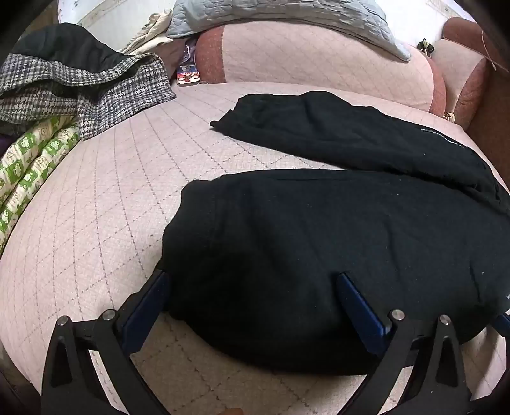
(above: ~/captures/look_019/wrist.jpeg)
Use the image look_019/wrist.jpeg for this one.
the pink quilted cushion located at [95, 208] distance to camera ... 17.5 centimetres.
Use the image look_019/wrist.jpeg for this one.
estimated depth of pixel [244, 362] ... 9.3 centimetres.
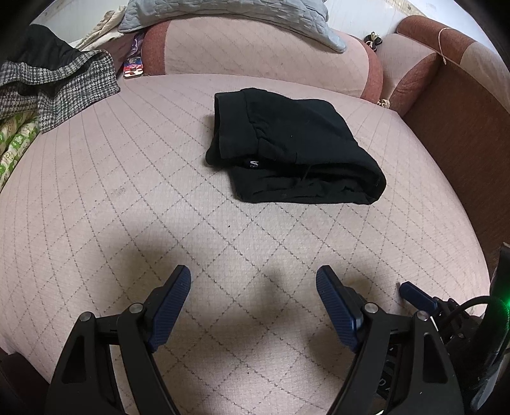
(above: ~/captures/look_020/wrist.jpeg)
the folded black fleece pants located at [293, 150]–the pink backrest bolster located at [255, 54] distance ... 45.0 centimetres.
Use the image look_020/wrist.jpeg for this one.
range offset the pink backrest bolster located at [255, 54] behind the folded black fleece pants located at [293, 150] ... 23.5 centimetres.
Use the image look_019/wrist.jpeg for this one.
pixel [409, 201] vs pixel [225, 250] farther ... Pixel [409, 201].
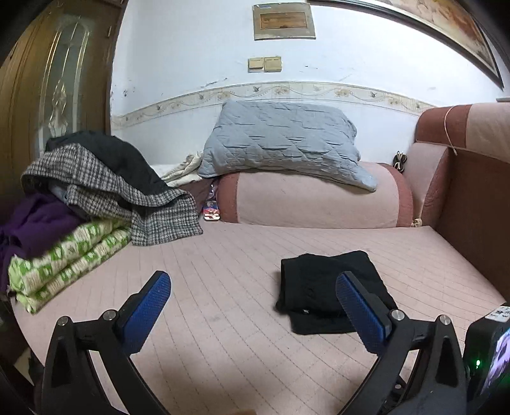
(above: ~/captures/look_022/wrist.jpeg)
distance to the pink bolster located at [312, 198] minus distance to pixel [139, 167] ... 11.4 centimetres.
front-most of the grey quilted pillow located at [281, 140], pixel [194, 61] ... The grey quilted pillow located at [281, 140].
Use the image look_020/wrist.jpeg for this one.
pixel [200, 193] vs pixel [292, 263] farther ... Pixel [200, 193].
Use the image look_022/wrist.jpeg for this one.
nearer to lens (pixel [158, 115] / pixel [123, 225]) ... Pixel [123, 225].
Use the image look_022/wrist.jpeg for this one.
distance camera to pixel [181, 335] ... 26.0 centimetres.
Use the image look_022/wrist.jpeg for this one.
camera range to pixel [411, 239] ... 50.3 centimetres.
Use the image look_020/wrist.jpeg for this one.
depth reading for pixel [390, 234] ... 21.0 centimetres.
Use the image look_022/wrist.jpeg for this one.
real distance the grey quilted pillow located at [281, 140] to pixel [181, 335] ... 64.7 centimetres.
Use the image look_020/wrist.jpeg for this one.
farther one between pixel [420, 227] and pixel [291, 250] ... Pixel [420, 227].
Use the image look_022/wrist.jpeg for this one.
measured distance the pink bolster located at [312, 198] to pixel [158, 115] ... 101.3 centimetres.
